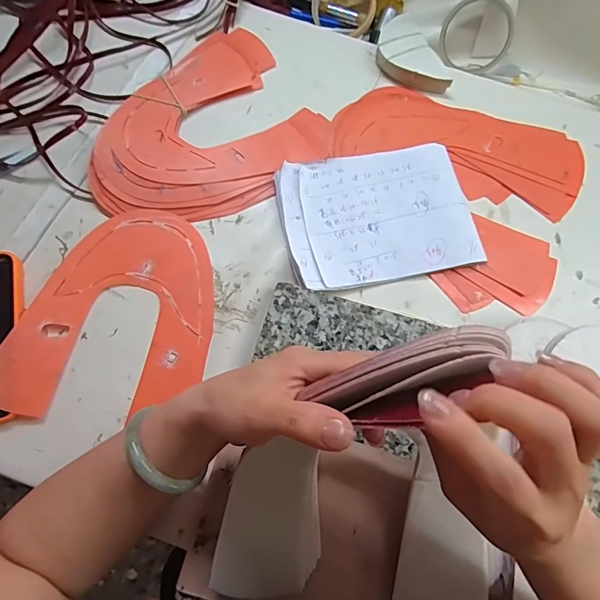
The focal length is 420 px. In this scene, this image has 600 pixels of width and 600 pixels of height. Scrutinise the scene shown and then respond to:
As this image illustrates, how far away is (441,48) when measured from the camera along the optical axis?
556 millimetres

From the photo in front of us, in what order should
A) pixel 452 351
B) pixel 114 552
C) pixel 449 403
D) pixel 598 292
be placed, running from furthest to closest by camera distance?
pixel 598 292 > pixel 114 552 > pixel 452 351 > pixel 449 403

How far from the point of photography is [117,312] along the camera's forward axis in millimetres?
422

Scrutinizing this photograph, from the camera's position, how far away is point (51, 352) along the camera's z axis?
40.2 centimetres

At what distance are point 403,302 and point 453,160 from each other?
7.21 inches

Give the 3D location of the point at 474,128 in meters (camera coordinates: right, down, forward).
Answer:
(0.207, -0.204, 0.497)

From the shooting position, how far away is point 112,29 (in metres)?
0.524

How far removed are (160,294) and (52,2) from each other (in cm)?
38.8

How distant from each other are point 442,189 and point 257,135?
21.9 cm

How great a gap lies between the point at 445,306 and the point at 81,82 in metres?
0.495

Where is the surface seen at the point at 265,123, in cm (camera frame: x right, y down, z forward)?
(-4.1, -21.0, 49.7)

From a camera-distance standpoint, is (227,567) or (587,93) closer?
(227,567)

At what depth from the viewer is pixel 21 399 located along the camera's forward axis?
1.269ft

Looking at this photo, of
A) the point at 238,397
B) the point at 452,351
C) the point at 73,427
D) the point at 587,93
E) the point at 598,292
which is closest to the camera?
the point at 452,351

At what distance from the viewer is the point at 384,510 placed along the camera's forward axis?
350mm

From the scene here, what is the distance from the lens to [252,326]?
1.369 feet

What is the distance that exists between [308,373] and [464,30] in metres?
0.555

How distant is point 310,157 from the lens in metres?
0.475

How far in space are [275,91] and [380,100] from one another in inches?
5.01

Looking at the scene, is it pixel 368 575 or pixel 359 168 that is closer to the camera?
pixel 368 575

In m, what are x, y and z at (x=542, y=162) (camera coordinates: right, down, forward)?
(0.283, -0.161, 0.489)

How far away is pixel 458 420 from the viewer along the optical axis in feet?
0.610

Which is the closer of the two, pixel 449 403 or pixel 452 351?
pixel 449 403
